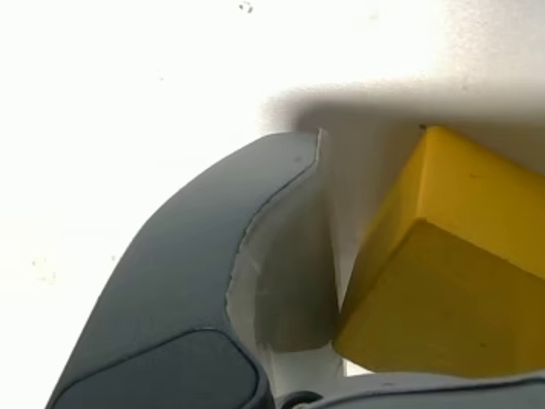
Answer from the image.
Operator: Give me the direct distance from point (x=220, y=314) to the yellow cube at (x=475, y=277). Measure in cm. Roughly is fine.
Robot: about 5 cm
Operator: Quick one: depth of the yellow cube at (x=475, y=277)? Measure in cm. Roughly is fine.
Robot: about 10 cm
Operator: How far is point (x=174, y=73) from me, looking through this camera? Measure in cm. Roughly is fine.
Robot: about 15 cm
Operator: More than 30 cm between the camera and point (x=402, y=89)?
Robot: no
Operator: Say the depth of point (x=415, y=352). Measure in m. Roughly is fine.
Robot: about 0.11 m
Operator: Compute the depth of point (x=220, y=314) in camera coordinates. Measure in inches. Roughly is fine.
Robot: about 3 in
